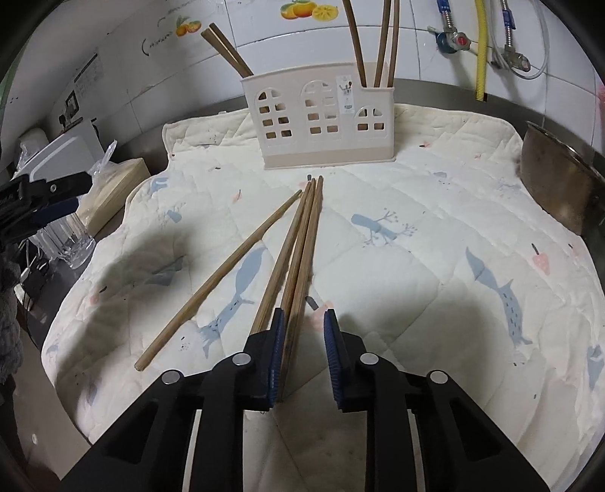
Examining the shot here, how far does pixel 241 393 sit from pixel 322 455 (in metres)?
0.068

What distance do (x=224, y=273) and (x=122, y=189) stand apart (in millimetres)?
433

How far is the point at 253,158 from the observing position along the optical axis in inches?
14.49

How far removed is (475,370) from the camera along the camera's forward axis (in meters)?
0.098

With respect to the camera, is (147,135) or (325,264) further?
(147,135)

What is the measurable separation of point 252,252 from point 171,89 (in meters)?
0.479

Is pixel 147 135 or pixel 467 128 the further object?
pixel 147 135

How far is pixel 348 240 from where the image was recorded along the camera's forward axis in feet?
0.636

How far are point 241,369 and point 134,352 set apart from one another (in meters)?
0.144

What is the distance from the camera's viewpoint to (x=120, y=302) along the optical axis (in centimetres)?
18.6

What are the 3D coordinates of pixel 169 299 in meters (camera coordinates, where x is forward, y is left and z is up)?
(0.180, 0.117, -0.038)

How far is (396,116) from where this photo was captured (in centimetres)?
32.0

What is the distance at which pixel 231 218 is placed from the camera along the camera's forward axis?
0.819 feet

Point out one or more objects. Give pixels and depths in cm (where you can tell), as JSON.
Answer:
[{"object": "steel pot", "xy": [560, 182]}, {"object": "notice", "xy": [89, 74]}, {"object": "small printed label", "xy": [347, 97], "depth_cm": 23.0}, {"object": "quilted cloth", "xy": [435, 212], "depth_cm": 20.0}, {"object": "cream utensil holder", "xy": [321, 121], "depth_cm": 26.0}]

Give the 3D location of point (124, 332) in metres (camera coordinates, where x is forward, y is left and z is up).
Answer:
(0.160, 0.163, -0.069)

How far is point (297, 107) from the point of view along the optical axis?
248mm

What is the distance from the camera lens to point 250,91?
0.238 meters

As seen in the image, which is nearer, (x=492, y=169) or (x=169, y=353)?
(x=169, y=353)
